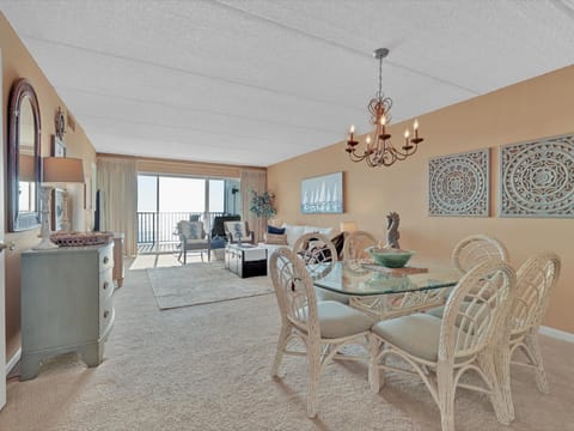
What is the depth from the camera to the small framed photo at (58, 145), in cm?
298.0
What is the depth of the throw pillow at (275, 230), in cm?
612.3
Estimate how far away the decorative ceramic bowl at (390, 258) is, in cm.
221.3
